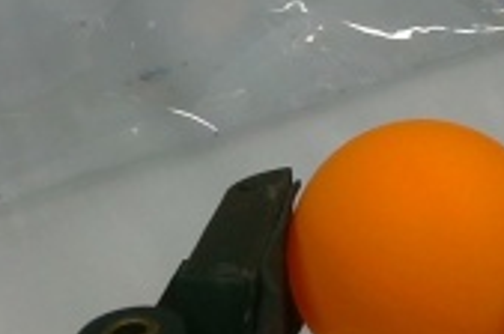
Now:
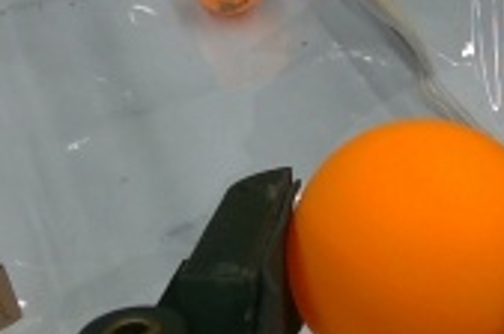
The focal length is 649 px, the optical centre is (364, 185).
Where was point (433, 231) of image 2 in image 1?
moved
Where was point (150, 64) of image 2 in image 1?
out of view
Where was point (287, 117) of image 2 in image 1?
out of view
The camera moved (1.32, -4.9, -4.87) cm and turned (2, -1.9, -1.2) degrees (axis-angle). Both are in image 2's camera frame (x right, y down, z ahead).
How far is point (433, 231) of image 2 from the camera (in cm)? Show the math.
Same point in image 1: it moved, so can't triangulate
Estimated depth ≈ 7.2 cm
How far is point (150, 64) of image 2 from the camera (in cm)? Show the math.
Same point in image 1: out of view, so can't triangulate
Estimated depth ≈ 32.2 cm
